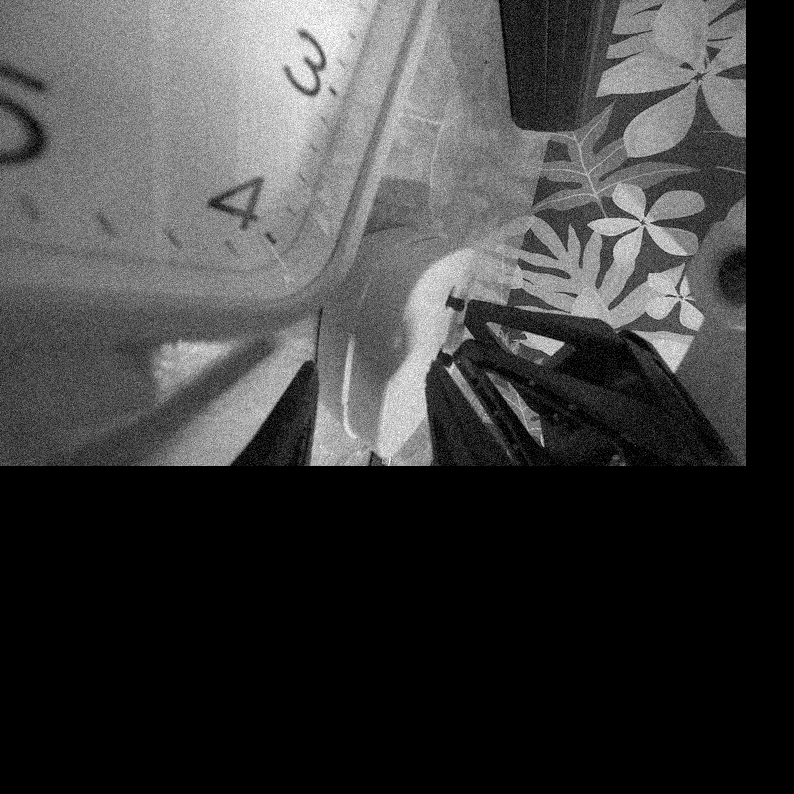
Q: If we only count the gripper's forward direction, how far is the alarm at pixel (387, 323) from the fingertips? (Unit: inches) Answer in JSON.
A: {"answer_in": 0.4}
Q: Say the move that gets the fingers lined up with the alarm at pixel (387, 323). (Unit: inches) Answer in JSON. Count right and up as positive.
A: {"right_in": 0.2, "up_in": 0.6}
